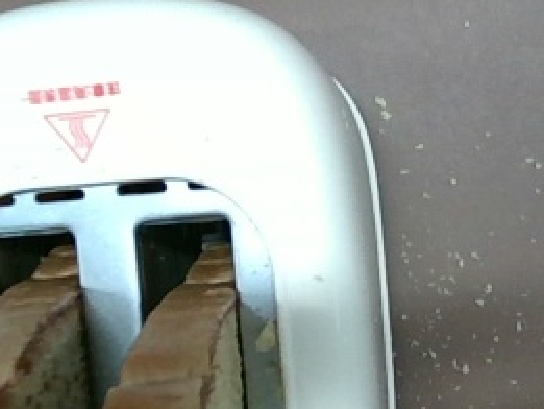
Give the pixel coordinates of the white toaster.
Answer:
(132, 322)

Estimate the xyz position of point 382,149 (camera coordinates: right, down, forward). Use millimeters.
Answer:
(50, -25, 363)

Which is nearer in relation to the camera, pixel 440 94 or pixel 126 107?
pixel 126 107

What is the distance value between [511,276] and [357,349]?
0.536 ft

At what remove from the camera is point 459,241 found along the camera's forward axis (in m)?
0.36

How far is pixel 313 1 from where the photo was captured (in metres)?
0.36

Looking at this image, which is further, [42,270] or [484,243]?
[484,243]

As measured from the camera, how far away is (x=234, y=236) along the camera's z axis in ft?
0.70

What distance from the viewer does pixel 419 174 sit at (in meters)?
0.36

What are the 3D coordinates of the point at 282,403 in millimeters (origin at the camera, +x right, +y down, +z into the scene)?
(3, 52, 213)

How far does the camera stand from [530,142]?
35.4cm

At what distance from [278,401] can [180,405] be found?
0.06 metres

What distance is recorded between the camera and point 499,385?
14.14 inches

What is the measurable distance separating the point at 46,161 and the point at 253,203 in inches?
2.14

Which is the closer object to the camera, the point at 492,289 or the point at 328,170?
the point at 328,170

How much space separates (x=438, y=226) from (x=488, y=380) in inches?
2.92

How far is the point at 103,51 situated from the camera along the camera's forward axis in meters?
0.21

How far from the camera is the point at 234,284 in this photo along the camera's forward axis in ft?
0.72
